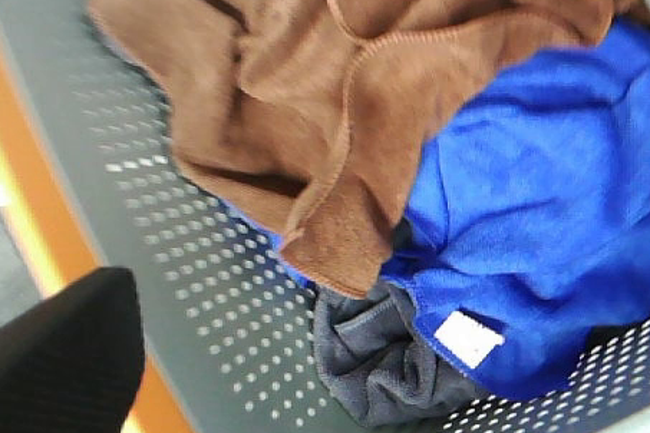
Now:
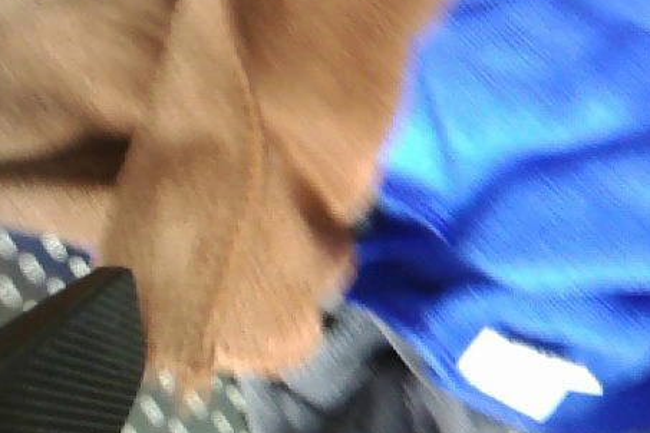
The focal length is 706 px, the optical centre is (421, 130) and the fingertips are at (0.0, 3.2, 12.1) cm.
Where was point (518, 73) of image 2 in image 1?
[482, 165]
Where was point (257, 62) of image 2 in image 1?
[360, 129]
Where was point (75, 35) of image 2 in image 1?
[285, 121]
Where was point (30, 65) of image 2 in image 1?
[261, 131]
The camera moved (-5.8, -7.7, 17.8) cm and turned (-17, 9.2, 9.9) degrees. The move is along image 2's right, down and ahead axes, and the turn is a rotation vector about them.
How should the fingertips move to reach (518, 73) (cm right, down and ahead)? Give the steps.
Match in image 1: (482, 165)
Lens distortion: small
Without the rotation = (482, 165) rotated by (17, -9.2, -9.9) degrees = (355, -49)
Shift in x = 355 - 518 = -163 px
Pixels from centre = 355 - 421 = -66 px
Depth = (focal length * move right - pixels from centre * move ahead) / shift = (706 * (-5.8) - (-66) * 17.8) / (-163) = (-4094.8 - (-1174.8)) / (-163) = -2920 / (-163) = 17.9 cm
Right of the camera = (x - centre x) * depth / focal length = (518 - 421) * 17.9 / 706 = 2.5 cm
Down from the camera = (y - centre y) * depth / focal length = (73 - 130) * 17.9 / 706 = -1.4 cm
From the fingertips = (right, down, depth) - fingertips = (2.5, -1.4, 17.9) - (0.0, 3.2, 12.1) = (2.5, -4.6, 5.8) cm
Would closing now pinch that exact spot? no
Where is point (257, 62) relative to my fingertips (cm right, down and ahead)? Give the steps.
Match in image 1: (360, 129)
Lens distortion: small
Without the rotation = (360, 129) rotated by (17, -9.2, -9.9) degrees = (219, -67)
Shift in y = -67 - 62 = -129 px
Pixels from centre = -67 - 130 = -197 px
Depth = (focal length * move down - pixels from centre * move ahead) / shift = (706 * (-7.7) - (-197) * 17.8) / (-129) = (-5436.2 - (-3506.6)) / (-129) = -1929.6 / (-129) = 15.0 cm
Right of the camera = (x - centre x) * depth / focal length = (257 - 421) * 15.0 / 706 = -3.5 cm
Down from the camera = (y - centre y) * depth / focal length = (62 - 130) * 15.0 / 706 = -1.4 cm
From the fingertips = (right, down, depth) - fingertips = (-3.5, -1.4, 15.0) - (0.0, 3.2, 12.1) = (-3.5, -4.6, 2.9) cm
Would closing now pinch that exact spot? no
